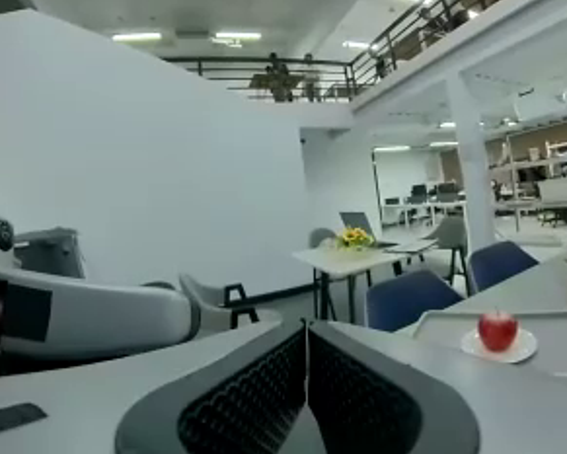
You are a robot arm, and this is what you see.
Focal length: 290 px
Ranking the point at [51, 88] and the point at [443, 106] by distance from the camera, which comes out farther? Return JSON.
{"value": "point at [443, 106]"}
Can you tell how far the apple is from the camera in feet? Return JSON.
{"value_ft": 1.6}
Judging by depth only, is the point at [302, 75] nearer to the viewer than the point at [207, 269]? Return JSON.
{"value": false}
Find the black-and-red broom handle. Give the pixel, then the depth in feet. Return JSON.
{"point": null, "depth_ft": null}
